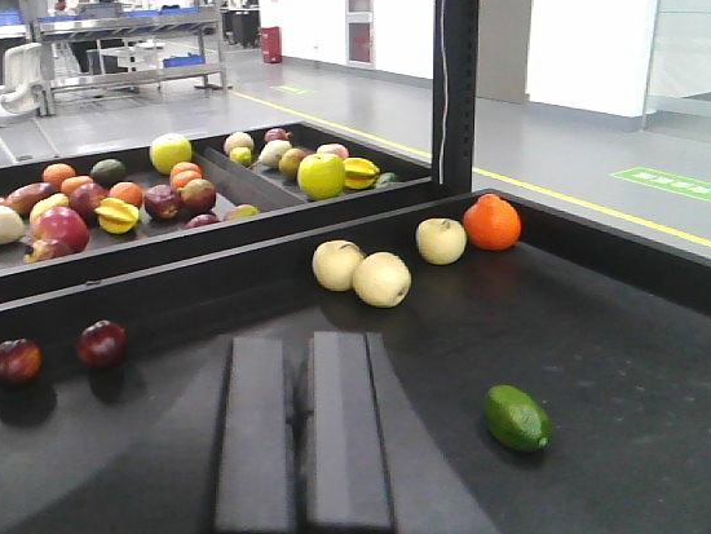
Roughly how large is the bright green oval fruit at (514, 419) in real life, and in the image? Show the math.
Real size ≈ 5.4 cm
Edges: (496, 438), (534, 399)
Size in pixels = sqrt((534 - 496)^2 + (438 - 399)^2) = 54 px
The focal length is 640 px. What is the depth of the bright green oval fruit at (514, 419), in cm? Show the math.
Distance from the camera = focal length * real size / size in pixels = 640 * 5.4 / 54 = 64.0 cm
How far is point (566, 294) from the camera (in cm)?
94.8
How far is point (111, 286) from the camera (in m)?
0.92
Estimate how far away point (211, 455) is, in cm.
8.5
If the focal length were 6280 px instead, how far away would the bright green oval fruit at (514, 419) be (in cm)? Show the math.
Distance from the camera = focal length * real size / size in pixels = 6280 * 5.4 / 54 = 628.0 cm
